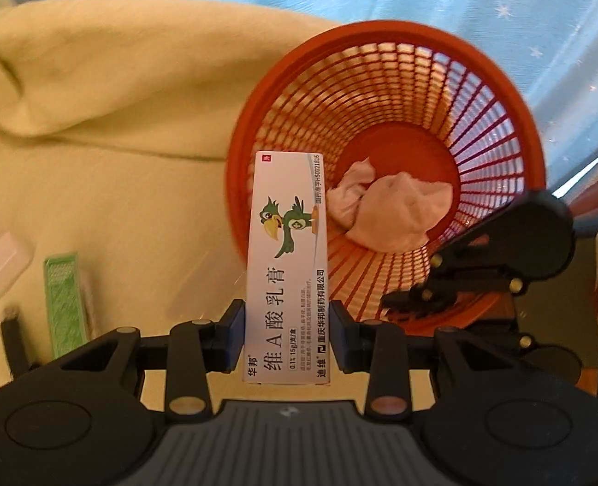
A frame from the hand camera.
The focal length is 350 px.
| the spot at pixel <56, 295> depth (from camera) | 209mm |
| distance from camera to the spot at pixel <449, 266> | 189mm |
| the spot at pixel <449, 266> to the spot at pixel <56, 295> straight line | 268mm |
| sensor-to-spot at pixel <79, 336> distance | 204mm |
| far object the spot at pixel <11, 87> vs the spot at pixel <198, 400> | the spot at pixel <11, 87> |
